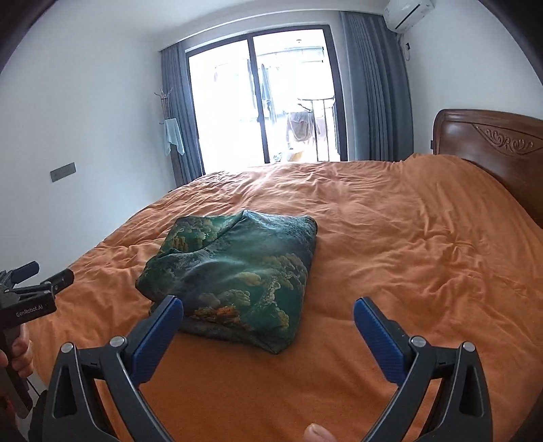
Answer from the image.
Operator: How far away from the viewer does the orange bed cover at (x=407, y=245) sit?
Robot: 46 cm, roughly.
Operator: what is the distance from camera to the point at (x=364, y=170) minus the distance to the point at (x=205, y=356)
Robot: Around 91 cm deeper.
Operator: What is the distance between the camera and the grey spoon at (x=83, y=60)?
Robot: I'd need a view that shows the grey spoon, and this one doesn't.
